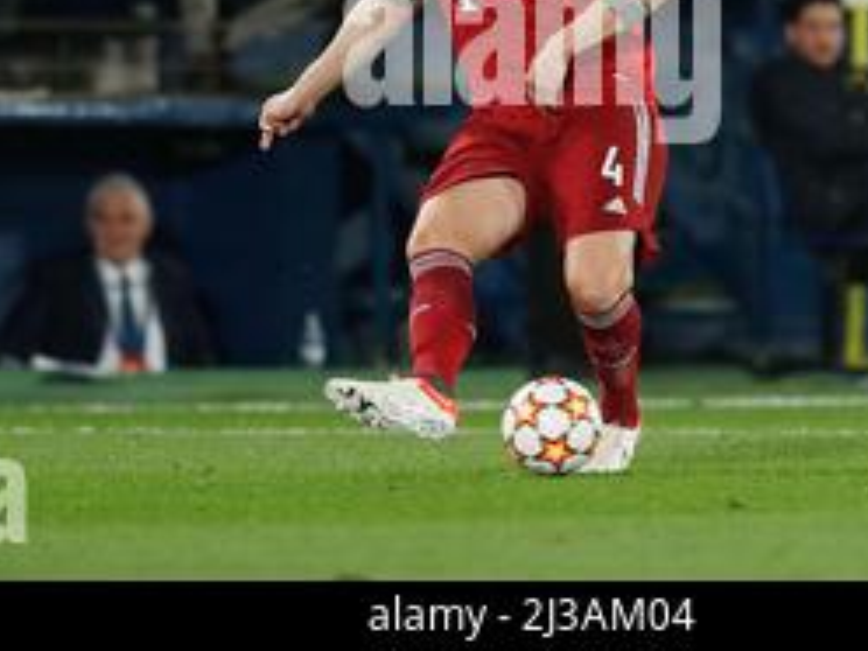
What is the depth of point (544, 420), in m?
12.227
